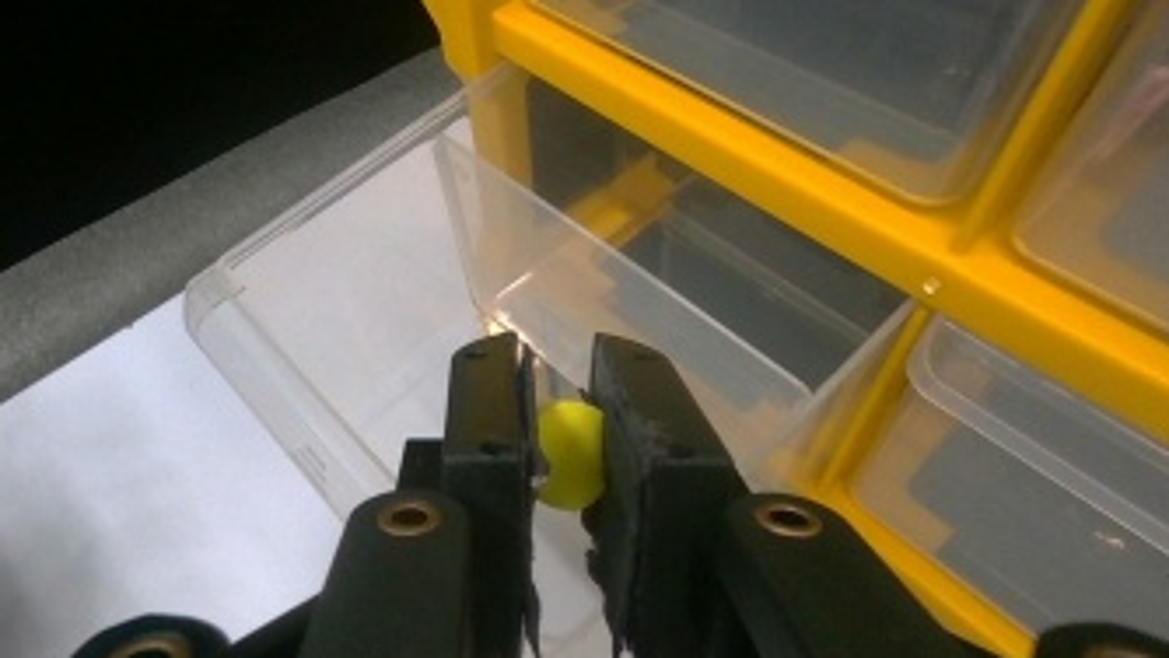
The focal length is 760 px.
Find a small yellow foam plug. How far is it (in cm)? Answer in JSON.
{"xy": [568, 421], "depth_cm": 9.7}
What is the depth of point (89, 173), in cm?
122.4
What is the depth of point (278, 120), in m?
1.36
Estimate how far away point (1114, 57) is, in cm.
10.1
